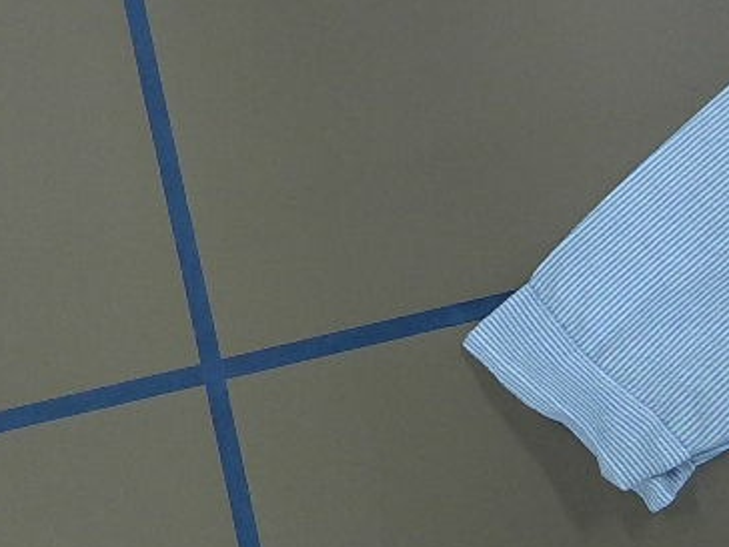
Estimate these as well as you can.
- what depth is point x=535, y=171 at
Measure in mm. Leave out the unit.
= 446
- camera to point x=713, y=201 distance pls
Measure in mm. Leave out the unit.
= 437
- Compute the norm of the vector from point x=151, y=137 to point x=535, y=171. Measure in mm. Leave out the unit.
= 187
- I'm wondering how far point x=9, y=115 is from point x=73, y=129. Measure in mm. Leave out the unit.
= 33
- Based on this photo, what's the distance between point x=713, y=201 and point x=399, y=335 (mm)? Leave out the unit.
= 160
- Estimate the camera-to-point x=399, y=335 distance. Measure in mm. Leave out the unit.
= 441
